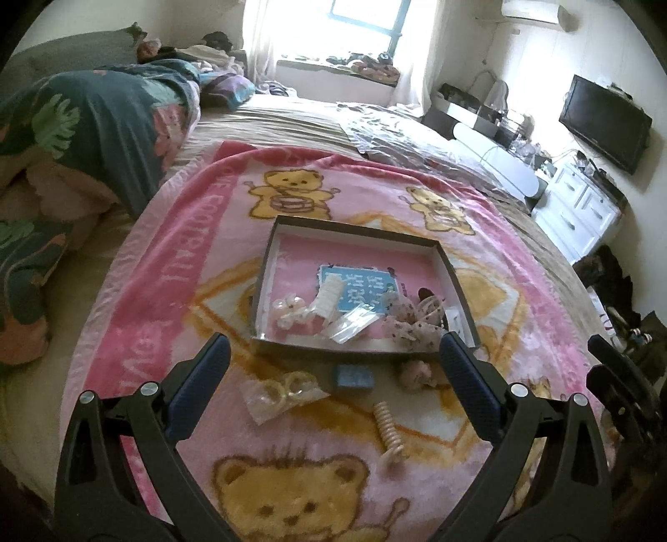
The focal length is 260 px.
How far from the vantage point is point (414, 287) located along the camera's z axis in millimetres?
408

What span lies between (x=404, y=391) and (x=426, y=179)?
653 millimetres

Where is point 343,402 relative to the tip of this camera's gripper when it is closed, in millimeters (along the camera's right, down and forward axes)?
(12, 116, 127)

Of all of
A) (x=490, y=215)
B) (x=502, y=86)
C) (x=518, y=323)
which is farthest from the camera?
(x=502, y=86)

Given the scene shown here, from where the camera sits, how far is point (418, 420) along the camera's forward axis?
0.25 metres

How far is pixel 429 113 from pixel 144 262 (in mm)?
2995

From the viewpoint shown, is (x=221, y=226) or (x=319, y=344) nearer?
(x=319, y=344)

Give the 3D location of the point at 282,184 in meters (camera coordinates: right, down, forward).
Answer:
(-0.112, -0.183, 0.547)

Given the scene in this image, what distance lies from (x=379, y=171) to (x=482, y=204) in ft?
1.27

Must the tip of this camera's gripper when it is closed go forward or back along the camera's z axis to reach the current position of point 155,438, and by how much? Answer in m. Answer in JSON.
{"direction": "back", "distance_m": 0.087}

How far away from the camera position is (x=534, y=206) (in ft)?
4.52

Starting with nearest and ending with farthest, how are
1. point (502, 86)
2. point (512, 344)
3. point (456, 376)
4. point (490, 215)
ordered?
point (456, 376) → point (512, 344) → point (490, 215) → point (502, 86)

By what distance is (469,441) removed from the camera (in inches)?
9.08

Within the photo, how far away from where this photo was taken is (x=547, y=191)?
124.6 centimetres

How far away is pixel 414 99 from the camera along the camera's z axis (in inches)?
88.16

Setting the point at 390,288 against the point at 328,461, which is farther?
the point at 390,288

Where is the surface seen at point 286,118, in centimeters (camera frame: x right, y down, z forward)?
(-19.8, -63.2, 96.2)

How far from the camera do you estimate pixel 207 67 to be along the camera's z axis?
1.24 m

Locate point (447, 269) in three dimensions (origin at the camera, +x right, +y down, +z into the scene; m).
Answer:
(0.201, 0.007, 0.422)

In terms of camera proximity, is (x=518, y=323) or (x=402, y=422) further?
(x=518, y=323)

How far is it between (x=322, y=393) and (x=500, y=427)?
0.717 ft

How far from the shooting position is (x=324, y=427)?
0.23 m

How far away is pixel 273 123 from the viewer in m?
0.91

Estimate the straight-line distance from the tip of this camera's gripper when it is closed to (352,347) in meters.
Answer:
0.19

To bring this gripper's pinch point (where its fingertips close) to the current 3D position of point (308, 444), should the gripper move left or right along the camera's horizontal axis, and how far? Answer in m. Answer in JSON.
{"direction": "left", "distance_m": 0.025}

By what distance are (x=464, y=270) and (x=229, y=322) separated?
17.36 inches

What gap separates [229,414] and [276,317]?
0.13 metres
